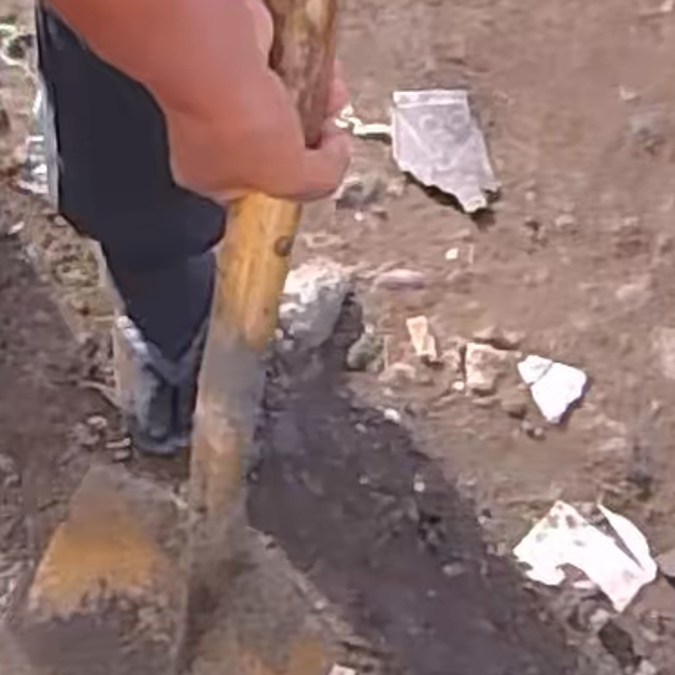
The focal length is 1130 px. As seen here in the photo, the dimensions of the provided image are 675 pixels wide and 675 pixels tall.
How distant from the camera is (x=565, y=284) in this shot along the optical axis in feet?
3.344

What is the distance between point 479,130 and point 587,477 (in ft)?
1.118

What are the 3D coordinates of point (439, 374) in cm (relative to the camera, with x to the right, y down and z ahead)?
(8.5, 3.3, 96.6)

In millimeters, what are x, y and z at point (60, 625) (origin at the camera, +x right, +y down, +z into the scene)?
(-182, 189, 714)

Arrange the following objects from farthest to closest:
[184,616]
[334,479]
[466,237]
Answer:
[466,237]
[334,479]
[184,616]

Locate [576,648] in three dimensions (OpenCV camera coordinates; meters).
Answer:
(0.188, 0.245, 0.880)

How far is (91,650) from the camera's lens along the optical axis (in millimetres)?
716

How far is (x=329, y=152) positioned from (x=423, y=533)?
44.0cm

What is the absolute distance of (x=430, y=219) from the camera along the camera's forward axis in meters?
1.027

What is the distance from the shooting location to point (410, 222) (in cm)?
102.4

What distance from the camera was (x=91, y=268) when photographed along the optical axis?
972mm

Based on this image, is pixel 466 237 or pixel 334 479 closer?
pixel 334 479

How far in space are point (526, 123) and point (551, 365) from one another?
245 millimetres

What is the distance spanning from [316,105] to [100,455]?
45.1 cm

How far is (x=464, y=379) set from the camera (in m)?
0.965

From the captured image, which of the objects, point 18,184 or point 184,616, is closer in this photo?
point 184,616

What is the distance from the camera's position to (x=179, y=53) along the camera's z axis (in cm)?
45.5

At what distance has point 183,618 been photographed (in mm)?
693

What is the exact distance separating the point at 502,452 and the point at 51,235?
42.9 cm

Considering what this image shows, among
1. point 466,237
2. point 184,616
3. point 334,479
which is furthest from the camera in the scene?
point 466,237

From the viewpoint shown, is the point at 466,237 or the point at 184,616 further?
the point at 466,237

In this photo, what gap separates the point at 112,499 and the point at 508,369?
1.296 ft

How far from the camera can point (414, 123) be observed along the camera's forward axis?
3.478ft
